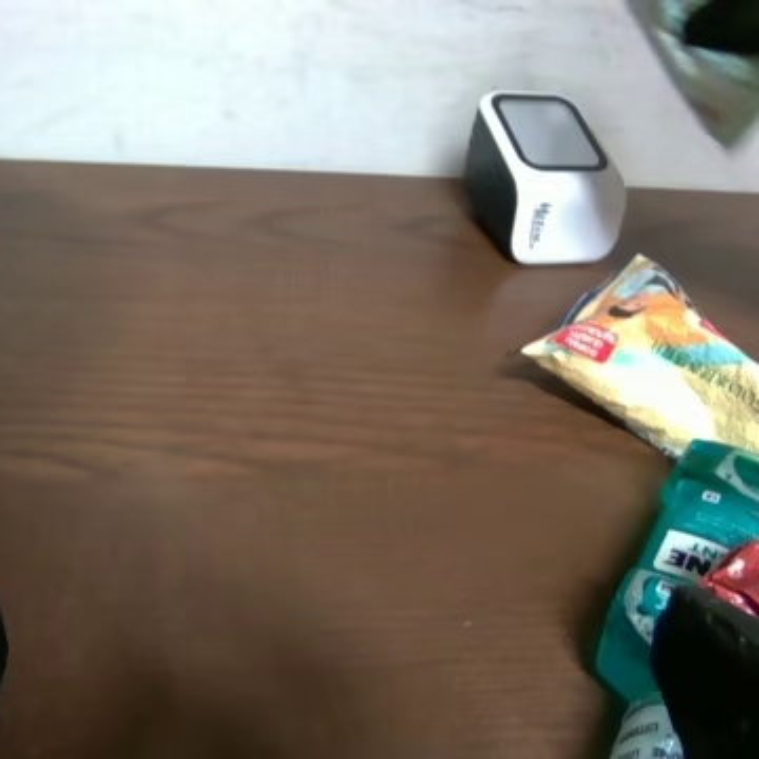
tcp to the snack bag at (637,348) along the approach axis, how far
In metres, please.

about 0.241 m

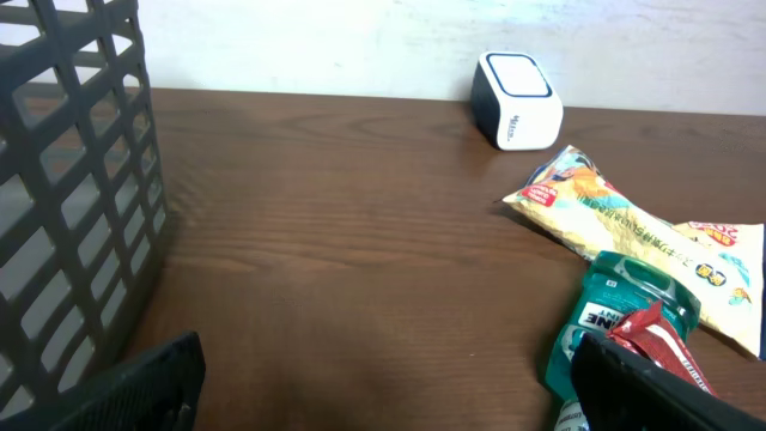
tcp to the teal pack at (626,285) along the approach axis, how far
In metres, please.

about 0.154 m

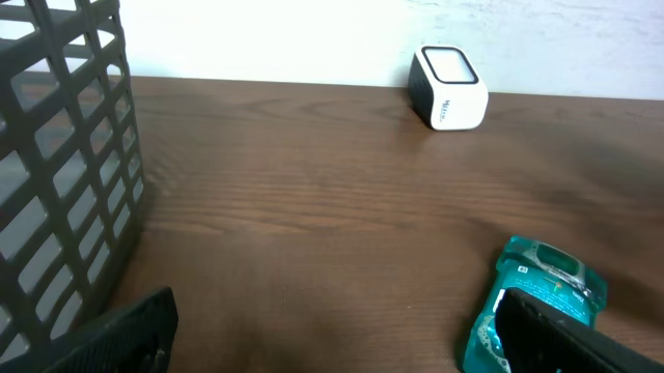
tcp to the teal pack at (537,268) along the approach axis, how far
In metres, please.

about 0.129 m

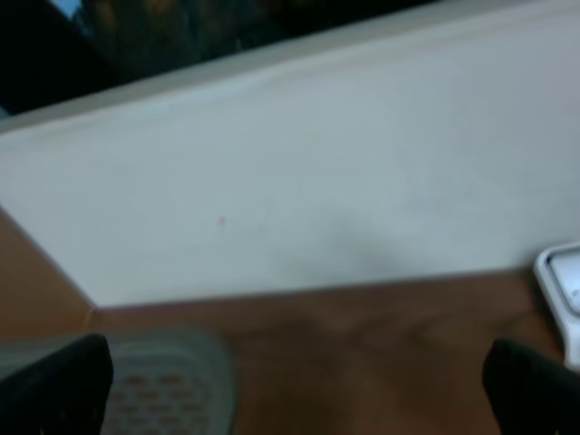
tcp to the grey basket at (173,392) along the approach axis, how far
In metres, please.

about 0.149 m

